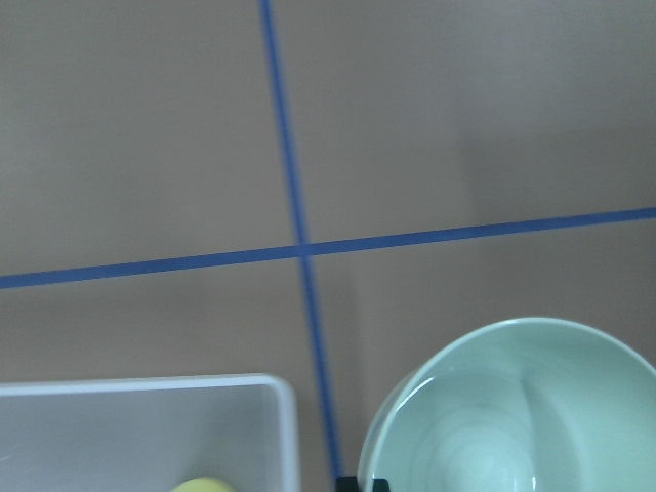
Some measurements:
Measure point <209, 54> to point <372, 347>, straight line. In m, please. Answer in JSON.

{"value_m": 0.285}

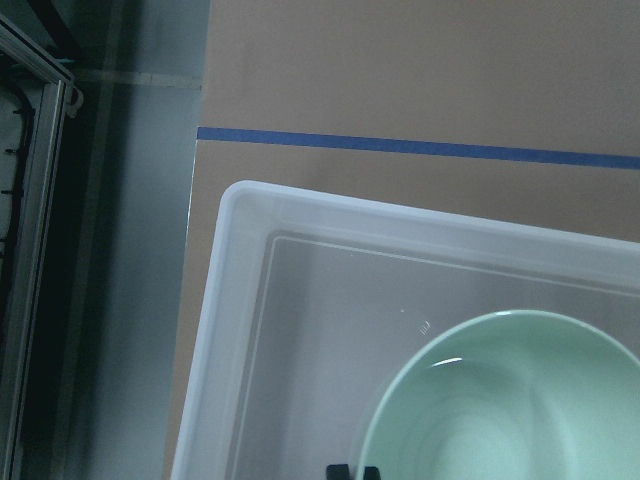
Measure point <255, 305> to point <354, 339>, straight line. In m, please. Answer in JSON.

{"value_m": 0.074}

